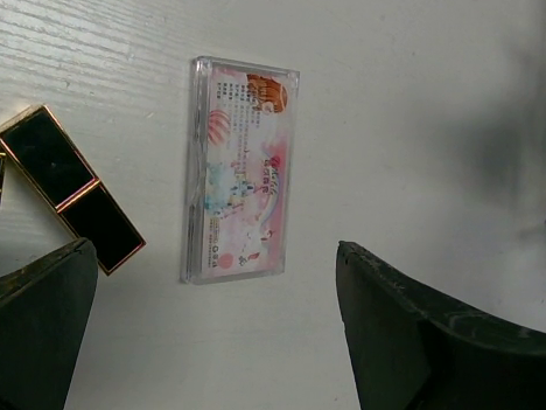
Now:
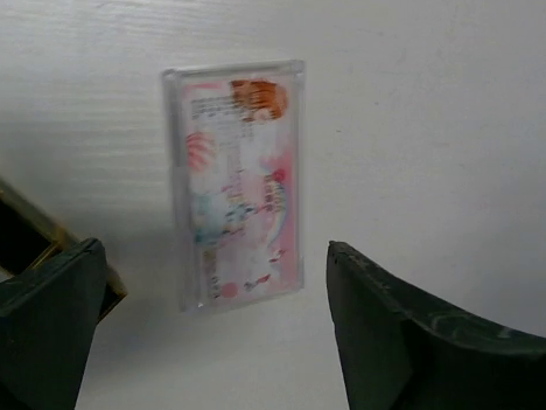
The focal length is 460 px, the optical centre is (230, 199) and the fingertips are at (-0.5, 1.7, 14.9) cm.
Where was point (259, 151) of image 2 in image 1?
[262, 137]
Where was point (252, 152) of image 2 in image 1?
[257, 137]
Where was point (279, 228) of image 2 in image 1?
[271, 209]
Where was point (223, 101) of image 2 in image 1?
[240, 88]
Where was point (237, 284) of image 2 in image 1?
[233, 256]
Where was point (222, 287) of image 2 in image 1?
[220, 257]
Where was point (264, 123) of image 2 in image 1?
[268, 114]
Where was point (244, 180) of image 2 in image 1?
[248, 160]
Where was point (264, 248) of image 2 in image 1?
[258, 226]
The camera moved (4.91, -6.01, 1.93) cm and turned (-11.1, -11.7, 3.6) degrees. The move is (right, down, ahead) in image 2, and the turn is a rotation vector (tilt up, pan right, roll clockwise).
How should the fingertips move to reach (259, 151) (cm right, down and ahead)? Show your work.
Match in image 1: (262, 137)
Lens distortion: small
Corrected for the turn = (262, 137) rotated by (11.1, 11.7, -3.6) degrees = (356, 33)
Disparity in y = 33 − 151 = -118 px
Pixels from centre = 33 − 199 = -166 px
Depth = (focal length × move down − pixels from centre × move ahead) / disparity = (460 × (-6.01) − (-166) × 1.93) / (-118) = (-2764.6 − (-320.38)) / (-118) = -2444.22 / (-118) = 20.7 cm
Right of the camera = (x − centre x) × depth / focal length = (259 − 230) × 20.7 / 460 = 1.3 cm
Down from the camera = (y − centre y) × depth / focal length = (151 − 199) × 20.7 / 460 = -2.2 cm
From the fingertips = (right, down, depth) − fingertips = (1.3, -2.2, 20.7) − (-0.5, 1.7, 14.9) = (1.8, -3.9, 5.8) cm
Between the fingers? no
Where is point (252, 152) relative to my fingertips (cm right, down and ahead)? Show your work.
Match in image 1: (257, 137)
Lens distortion: small
Corrected for the turn = (257, 137) rotated by (11.1, 11.7, -3.6) degrees = (350, 34)
Disparity in y = 34 − 152 = -118 px
Pixels from centre = 34 − 199 = -165 px
Depth = (focal length × move down − pixels from centre × move ahead) / disparity = (460 × (-6.01) − (-165) × 1.93) / (-118) = (-2764.6 − (-318.45)) / (-118) = -2446.15 / (-118) = 20.7 cm
Right of the camera = (x − centre x) × depth / focal length = (252 − 230) × 20.7 / 460 = 1.0 cm
Down from the camera = (y − centre y) × depth / focal length = (152 − 199) × 20.7 / 460 = -2.1 cm
From the fingertips = (right, down, depth) − fingertips = (1.0, -2.1, 20.7) − (-0.5, 1.7, 14.9) = (1.5, -3.8, 5.8) cm
Between the fingers? no
